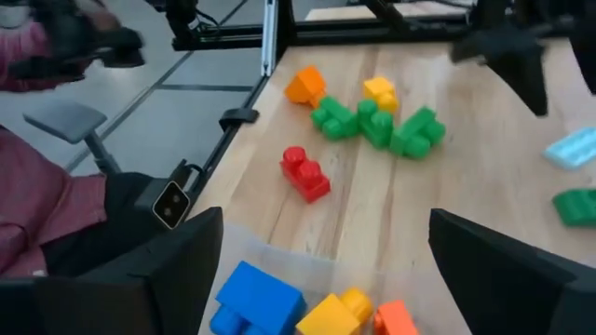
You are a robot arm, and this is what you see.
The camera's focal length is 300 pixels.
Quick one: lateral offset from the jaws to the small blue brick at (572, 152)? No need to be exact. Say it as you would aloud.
eleven inches right
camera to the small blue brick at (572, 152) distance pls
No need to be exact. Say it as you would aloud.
thirteen inches
